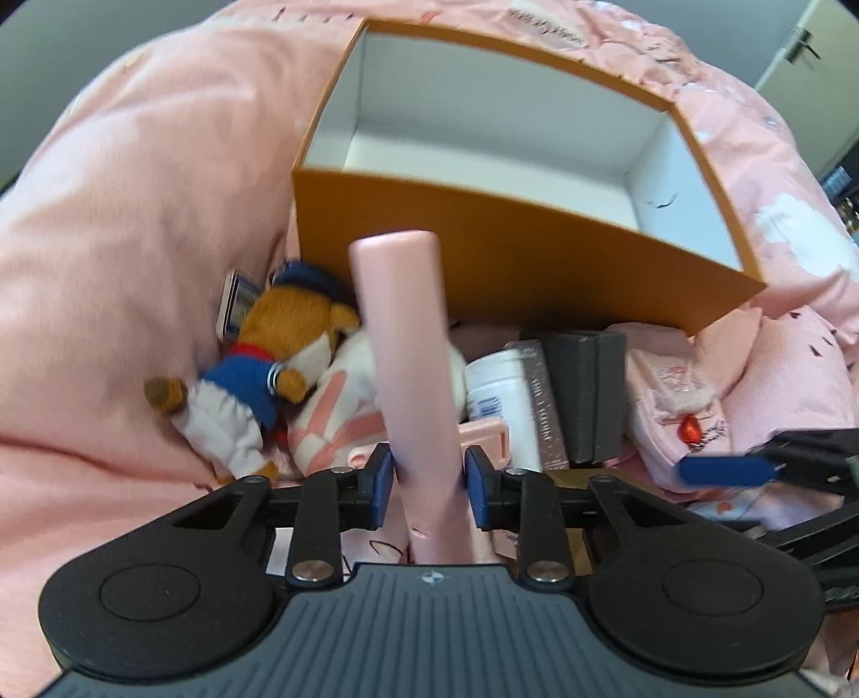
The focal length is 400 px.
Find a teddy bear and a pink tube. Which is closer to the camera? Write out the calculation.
Teddy bear: at (269, 355), depth ≈ 19.7 cm
Pink tube: at (408, 344), depth ≈ 11.3 cm
Compare the depths: 11.3 < 19.7
Closer to the camera: pink tube
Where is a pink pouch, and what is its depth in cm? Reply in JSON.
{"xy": [671, 403], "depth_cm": 22.0}
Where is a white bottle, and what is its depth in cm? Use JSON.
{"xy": [497, 392], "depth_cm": 21.4}
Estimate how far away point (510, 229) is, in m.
0.201
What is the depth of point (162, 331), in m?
0.155
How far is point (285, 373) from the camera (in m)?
0.194
